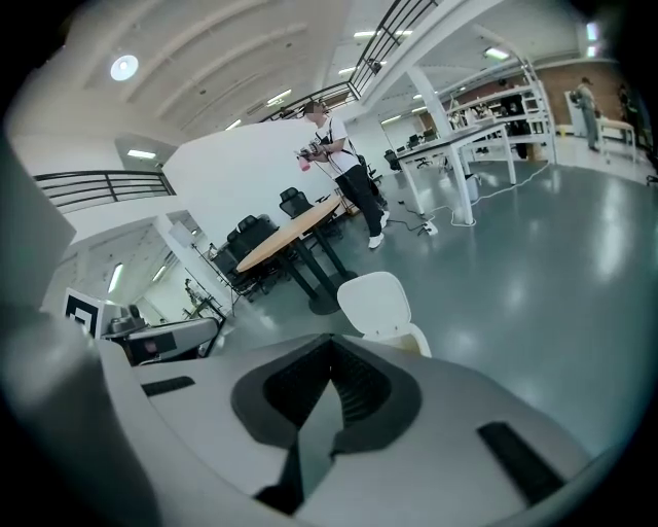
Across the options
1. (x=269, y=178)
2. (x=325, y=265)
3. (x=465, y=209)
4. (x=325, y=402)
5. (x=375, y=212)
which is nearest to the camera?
(x=325, y=402)

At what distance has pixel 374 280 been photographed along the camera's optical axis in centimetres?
39.2

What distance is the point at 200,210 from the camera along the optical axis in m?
2.70

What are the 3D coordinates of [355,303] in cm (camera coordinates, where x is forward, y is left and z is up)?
(43.1, -6.7, -10.9)

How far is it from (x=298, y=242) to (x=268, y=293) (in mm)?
1587

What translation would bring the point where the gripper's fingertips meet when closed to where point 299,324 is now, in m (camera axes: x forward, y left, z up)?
(1.238, 0.282, -0.492)

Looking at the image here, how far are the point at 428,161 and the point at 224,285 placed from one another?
6.72m

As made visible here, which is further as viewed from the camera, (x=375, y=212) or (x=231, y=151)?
(x=231, y=151)

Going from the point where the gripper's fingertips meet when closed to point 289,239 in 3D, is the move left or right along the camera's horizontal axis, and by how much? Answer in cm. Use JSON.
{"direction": "left", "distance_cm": 20.5}

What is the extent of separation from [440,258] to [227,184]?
145.12 inches

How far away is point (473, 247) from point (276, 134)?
3.57 meters

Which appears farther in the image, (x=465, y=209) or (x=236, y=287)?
(x=236, y=287)

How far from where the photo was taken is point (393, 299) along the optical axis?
400mm

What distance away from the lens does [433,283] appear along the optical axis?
3.039 ft

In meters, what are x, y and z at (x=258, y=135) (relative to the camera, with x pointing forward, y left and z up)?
(2.370, 1.431, 2.537)

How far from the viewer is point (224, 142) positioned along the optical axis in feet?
7.44

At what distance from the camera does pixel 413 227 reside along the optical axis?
1552 millimetres

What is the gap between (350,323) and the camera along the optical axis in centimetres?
106.5

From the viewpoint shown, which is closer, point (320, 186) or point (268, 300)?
point (268, 300)

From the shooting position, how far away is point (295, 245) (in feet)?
3.31

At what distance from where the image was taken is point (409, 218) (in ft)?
5.76

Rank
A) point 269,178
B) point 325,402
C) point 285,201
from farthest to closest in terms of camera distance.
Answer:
point 269,178 → point 285,201 → point 325,402

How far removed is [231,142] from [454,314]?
13.467ft

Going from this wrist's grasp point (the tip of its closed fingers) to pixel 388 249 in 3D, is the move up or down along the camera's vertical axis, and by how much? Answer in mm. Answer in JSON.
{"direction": "up", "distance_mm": 204}

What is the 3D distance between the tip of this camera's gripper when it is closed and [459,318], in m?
0.91

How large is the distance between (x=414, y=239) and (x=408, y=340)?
1.22 metres

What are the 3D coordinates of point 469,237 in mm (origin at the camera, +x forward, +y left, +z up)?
(999, -1104, 220)
